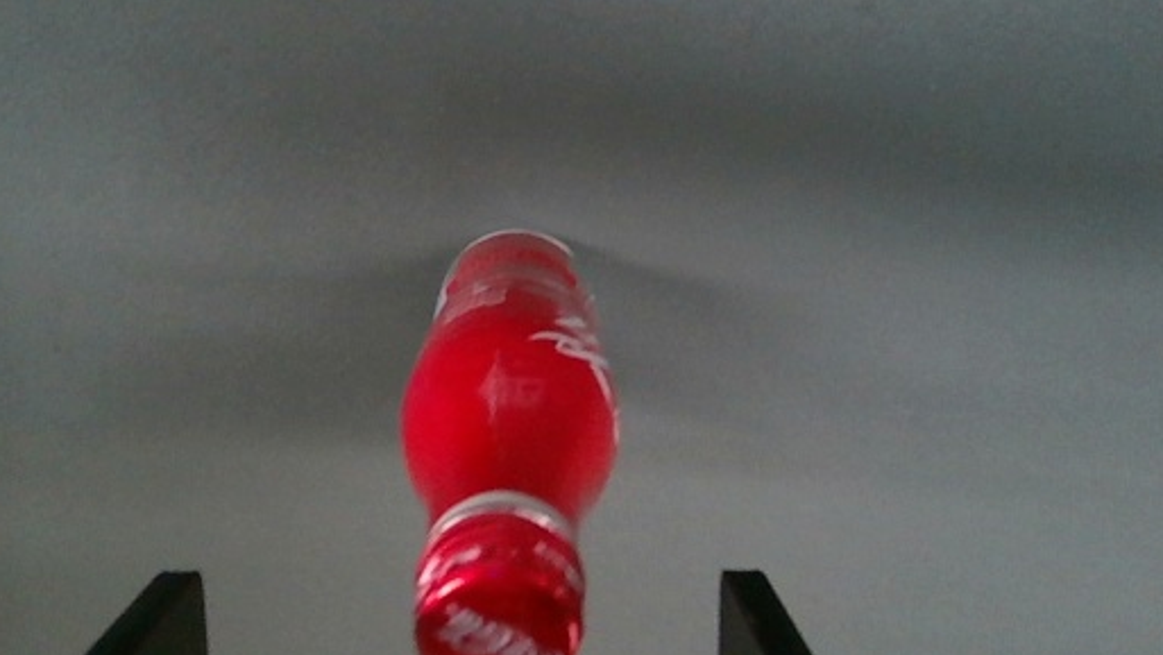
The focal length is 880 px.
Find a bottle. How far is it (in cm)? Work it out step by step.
Position in the image: (508, 413)
Endpoints: (409, 468), (610, 468)
Apparent size = 610 − 409 = 201 px
Actual size ≈ 4.1 cm
Distance = focal length × actual size ÷ apparent size = 880 × 4.1 ÷ 201 = 18.0 cm
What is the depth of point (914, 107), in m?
0.288
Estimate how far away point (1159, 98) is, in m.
0.286
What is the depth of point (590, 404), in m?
0.178
